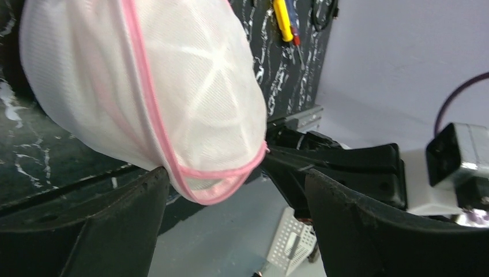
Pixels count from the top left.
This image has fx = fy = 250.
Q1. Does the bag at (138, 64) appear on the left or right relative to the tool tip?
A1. Left

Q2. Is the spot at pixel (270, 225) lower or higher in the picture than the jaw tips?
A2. Lower

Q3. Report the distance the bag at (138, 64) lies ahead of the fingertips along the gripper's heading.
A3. 3.3 centimeters

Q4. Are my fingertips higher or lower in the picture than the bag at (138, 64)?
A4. Lower

